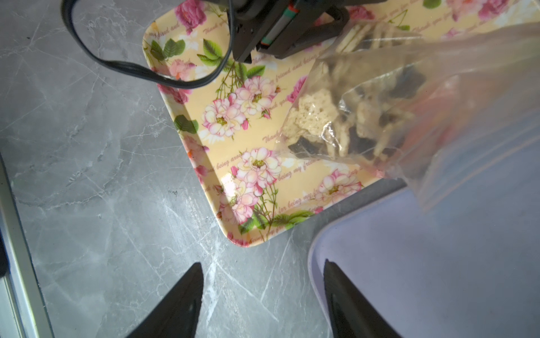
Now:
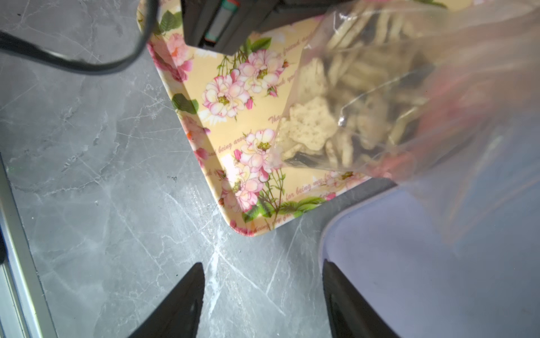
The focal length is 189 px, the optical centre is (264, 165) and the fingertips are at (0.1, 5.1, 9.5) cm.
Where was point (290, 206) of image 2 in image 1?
[283, 219]
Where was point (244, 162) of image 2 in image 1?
[240, 178]
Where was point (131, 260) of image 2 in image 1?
[132, 271]
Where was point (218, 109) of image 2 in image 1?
[216, 129]
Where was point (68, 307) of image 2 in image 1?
[69, 318]
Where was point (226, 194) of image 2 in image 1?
[224, 207]
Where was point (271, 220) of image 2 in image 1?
[265, 232]
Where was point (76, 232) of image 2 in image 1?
[79, 244]
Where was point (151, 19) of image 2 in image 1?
[155, 46]
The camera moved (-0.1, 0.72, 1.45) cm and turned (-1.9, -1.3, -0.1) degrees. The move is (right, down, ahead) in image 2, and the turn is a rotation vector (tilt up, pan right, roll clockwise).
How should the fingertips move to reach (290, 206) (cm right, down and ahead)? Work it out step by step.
In image 1: (283, 219)
Lens distortion: small
With the camera's turn undone = (283, 219) rotated by (1.9, 1.3, 0.1) degrees = (287, 212)
Disparity in y = 212 - 206 = 6 px, too small to triangulate
Estimated depth ≈ 14.3 cm
Right of the camera ≈ 2.0 cm
Down from the camera ≈ 2.9 cm
Offset = (right, down, depth) - fingertips = (2.0, 2.9, 14.3) - (0.1, 5.1, 9.5) = (1.9, -2.2, 4.8) cm
If I closed now, would that point be between the fingertips? no
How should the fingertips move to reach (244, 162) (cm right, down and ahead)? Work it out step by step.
In image 1: (240, 178)
Lens distortion: small, but non-square pixels can throw off triangulation
Estimated depth ≈ 15.6 cm
Right of the camera = (x - centre x) * depth / focal length = (244 - 264) * 15.6 / 189 = -1.7 cm
Down from the camera = (y - centre y) * depth / focal length = (162 - 165) * 15.6 / 189 = -0.2 cm
Offset = (right, down, depth) - fingertips = (-1.7, -0.2, 15.6) - (0.1, 5.1, 9.5) = (-1.8, -5.3, 6.1) cm
If I closed now, would that point be between the fingertips? no
